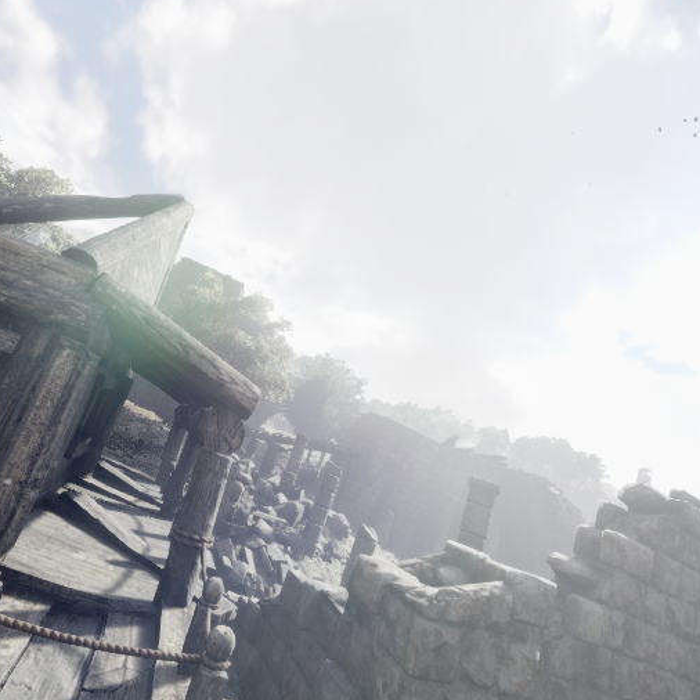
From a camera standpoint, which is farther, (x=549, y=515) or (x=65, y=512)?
(x=549, y=515)

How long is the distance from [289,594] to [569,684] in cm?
369

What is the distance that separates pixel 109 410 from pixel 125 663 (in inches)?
239

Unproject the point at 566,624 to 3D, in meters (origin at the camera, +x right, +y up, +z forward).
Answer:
(2.40, -3.01, 5.17)

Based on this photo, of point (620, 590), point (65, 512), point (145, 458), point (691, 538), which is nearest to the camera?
point (620, 590)

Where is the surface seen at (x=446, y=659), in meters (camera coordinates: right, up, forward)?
(0.82, -2.61, 4.00)

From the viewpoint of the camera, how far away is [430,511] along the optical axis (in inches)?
1081

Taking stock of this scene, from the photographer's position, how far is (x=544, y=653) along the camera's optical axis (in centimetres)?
485

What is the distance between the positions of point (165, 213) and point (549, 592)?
822 cm

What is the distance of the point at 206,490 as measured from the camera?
543 centimetres

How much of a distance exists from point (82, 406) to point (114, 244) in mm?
3048

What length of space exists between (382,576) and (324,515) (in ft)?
32.8

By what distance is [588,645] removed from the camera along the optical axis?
16.8ft

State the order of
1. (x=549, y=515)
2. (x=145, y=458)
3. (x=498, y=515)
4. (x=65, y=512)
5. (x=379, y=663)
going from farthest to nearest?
(x=498, y=515), (x=549, y=515), (x=145, y=458), (x=65, y=512), (x=379, y=663)

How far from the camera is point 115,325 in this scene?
5.65m

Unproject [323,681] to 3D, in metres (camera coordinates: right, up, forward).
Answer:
(-0.27, -3.33, 4.77)

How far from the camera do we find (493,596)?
14.0ft

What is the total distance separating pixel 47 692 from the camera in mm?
3454

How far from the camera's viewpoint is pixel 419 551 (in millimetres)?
26866

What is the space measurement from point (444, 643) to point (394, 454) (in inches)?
906

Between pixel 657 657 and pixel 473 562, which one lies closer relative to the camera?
pixel 473 562

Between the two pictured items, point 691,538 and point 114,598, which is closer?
point 114,598

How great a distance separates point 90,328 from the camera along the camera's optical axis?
16.6 feet
